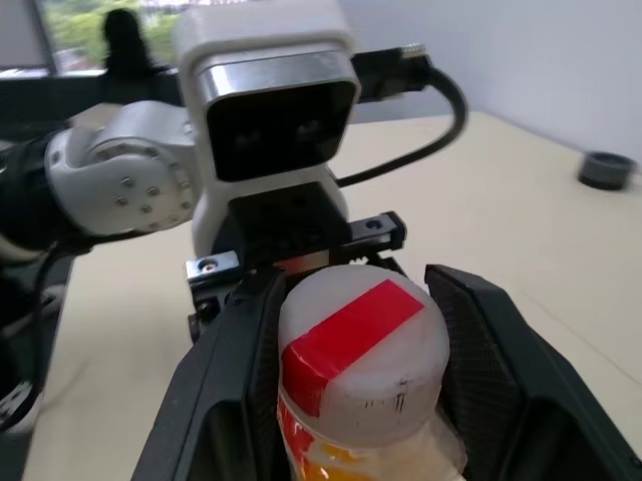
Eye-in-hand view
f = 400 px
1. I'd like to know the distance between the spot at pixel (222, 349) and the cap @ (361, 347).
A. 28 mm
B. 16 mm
A
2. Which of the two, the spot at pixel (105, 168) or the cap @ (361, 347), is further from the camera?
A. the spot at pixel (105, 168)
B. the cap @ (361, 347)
A
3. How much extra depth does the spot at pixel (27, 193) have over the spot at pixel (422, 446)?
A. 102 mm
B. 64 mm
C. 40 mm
A
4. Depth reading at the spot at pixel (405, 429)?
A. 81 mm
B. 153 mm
A
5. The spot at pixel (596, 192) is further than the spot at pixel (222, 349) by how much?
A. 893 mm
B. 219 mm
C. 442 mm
C
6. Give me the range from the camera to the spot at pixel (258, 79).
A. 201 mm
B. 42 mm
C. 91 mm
C
